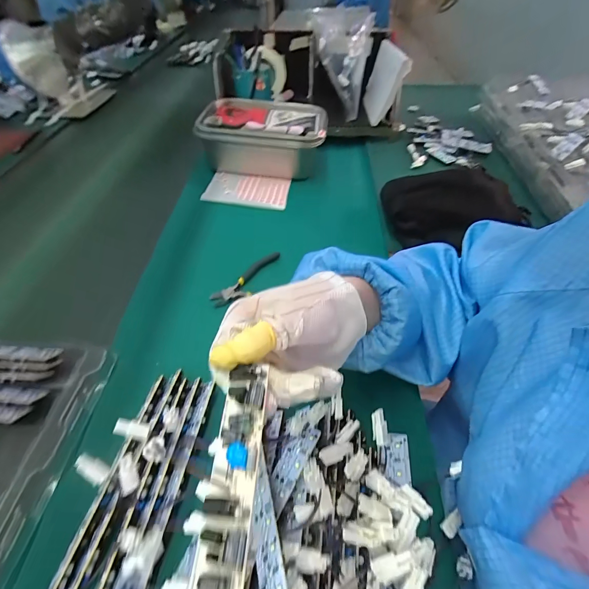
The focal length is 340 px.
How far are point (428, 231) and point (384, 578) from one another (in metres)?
0.45

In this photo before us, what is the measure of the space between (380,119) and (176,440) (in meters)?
0.75

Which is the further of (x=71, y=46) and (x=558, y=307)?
(x=71, y=46)

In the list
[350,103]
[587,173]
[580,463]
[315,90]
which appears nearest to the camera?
[580,463]

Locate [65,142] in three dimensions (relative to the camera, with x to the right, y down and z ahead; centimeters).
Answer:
(-52.0, -34.6, 76.5)

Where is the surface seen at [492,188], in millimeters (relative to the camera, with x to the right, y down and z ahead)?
(291, -156, 495)

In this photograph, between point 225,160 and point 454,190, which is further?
point 225,160

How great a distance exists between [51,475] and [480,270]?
437mm

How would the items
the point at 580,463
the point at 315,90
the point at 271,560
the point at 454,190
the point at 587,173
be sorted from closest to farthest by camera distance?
the point at 580,463, the point at 271,560, the point at 454,190, the point at 587,173, the point at 315,90

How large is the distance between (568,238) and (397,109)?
63.7cm

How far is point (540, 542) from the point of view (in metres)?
0.18

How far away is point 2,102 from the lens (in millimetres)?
852

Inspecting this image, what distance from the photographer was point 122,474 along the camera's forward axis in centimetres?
24.1

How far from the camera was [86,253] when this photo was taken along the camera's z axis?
0.88m

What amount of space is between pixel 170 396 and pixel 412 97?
0.95 meters

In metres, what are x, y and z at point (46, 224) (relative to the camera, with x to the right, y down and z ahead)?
(-0.592, -0.167, 0.804)

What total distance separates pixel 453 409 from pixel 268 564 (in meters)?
0.28

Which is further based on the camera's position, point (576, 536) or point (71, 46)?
point (71, 46)

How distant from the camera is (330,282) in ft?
0.79

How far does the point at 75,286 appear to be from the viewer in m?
0.90

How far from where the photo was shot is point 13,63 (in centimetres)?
78.7

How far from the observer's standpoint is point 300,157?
649mm

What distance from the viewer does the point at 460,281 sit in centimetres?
35.4
